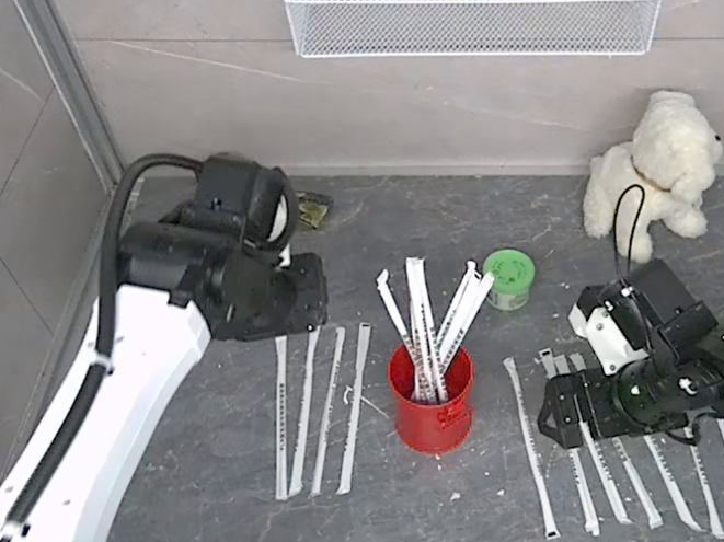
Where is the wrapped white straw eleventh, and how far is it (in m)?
(314, 334), 1.039 m
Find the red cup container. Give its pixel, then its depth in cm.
(435, 428), 88.7 cm
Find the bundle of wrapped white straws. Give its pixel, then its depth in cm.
(429, 343), 89.6 cm
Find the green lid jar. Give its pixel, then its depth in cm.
(513, 273), 105.0 cm
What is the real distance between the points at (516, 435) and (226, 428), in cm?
35.0
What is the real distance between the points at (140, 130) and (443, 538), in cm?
76.0
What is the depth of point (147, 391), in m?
0.475
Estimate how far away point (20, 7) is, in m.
1.009
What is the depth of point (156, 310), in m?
0.504
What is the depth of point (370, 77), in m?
1.142
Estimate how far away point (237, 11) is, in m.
1.052
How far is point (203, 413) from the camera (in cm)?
98.2
